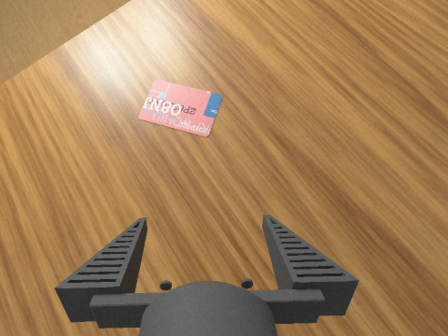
Seen from the camera, the card at (181,107) lies at a depth of 282 millimeters.
The actual distance between the spot at pixel (11,49) and the spot at pixel (305,59) is close to 2039 millimeters.
Relative to the camera, the spot at pixel (90,113) sits at a depth of 288 millimeters.
The distance between the lens and the spot at pixel (11,49) is 1526 millimeters.
The picture puts the spot at pixel (120,85) at a depth of 296 millimeters.
